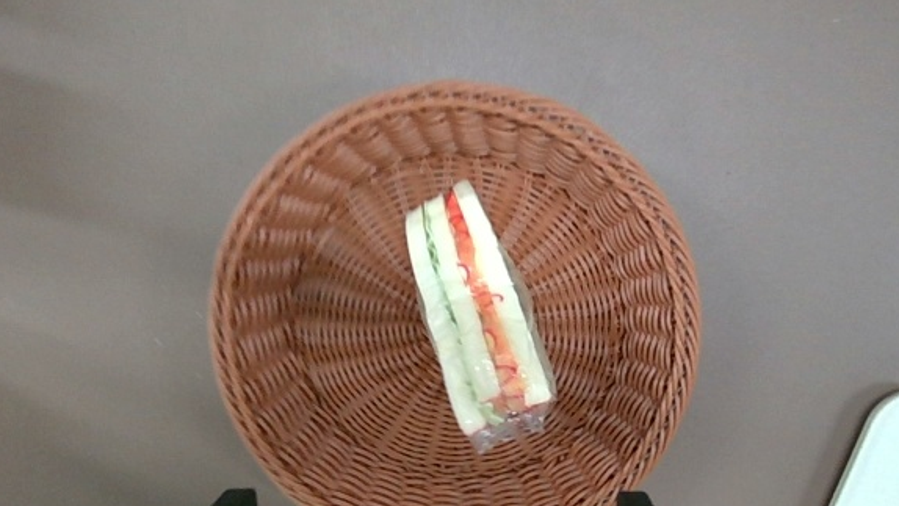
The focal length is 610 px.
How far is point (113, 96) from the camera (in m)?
0.390
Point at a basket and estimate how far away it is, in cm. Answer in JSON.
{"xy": [328, 367], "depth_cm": 41.0}
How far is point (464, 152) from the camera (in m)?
0.381
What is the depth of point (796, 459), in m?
0.430
